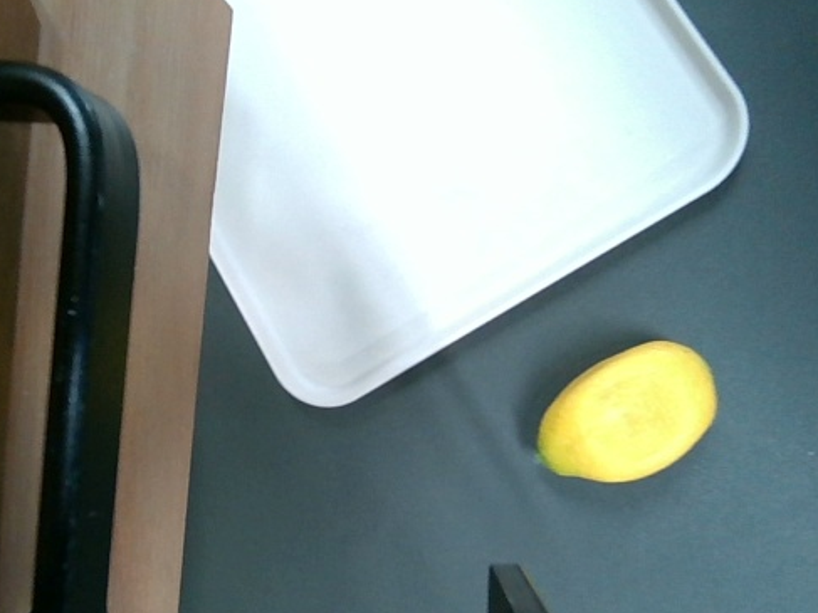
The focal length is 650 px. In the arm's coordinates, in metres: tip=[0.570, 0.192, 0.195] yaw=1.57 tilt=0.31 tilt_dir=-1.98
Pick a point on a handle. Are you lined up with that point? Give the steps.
Handle: pixel (15, 93)
Spot straight below the gripper: (424, 446)
Error right in the image ≈ -0.026 m
Error up in the image ≈ 0.098 m
Image right, in the arm's axes = (cos(yaw), sin(yaw)) = (cos(1.57), sin(1.57)) = (0.001, 1.000)
Image up, in the arm's axes = (-sin(yaw), cos(yaw)) = (-1.000, 0.001)
Move = error right × image right + error up × image up = -0.026 × (0.001, 1.000) + 0.098 × (-1.000, 0.001) = (-0.098, -0.026) m
New position = tip + move = (0.570, 0.192) + (-0.098, -0.026) = (0.472, 0.166) m
Length of the move = √((-0.098)² + (-0.026)²) = 0.101 m
Lined up (within 0.02 m)? 0.101 ≥ 0.02, so no
